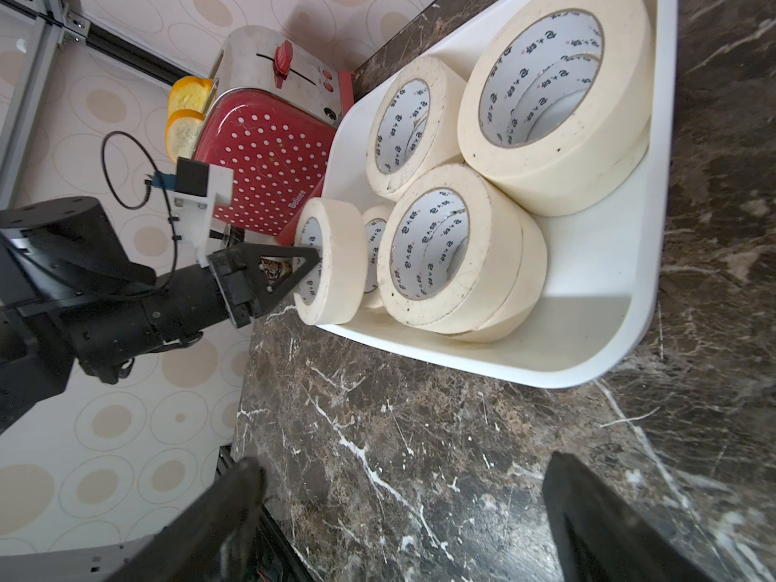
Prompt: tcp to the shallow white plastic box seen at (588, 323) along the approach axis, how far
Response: Approximately 13.0 centimeters.

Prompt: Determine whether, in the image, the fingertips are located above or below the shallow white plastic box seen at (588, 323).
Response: Below.

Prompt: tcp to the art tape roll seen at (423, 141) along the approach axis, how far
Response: Approximately 22.4 centimeters.

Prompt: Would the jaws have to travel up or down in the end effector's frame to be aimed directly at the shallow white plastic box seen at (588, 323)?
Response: Down.

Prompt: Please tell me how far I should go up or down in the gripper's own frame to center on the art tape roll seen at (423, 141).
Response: 6.3 centimeters up.

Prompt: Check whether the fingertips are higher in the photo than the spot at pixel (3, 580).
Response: Yes.

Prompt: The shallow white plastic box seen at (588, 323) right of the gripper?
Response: Yes.

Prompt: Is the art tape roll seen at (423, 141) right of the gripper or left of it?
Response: Right.

